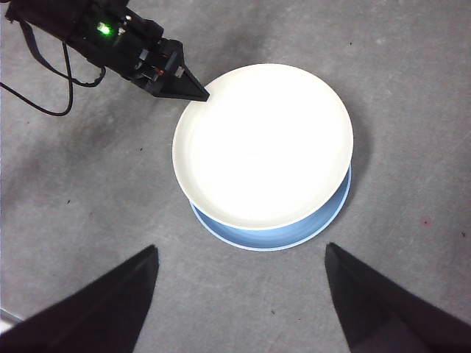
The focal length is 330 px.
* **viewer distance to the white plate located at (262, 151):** 0.41 metres
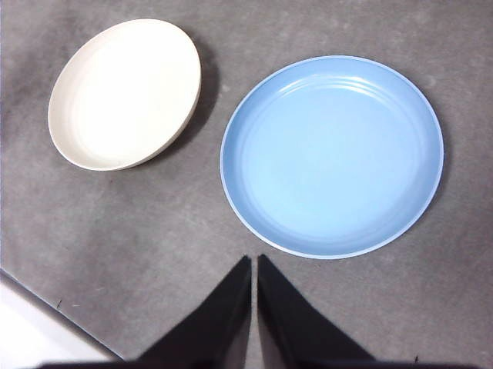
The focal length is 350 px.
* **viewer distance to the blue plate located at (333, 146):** 0.34 metres
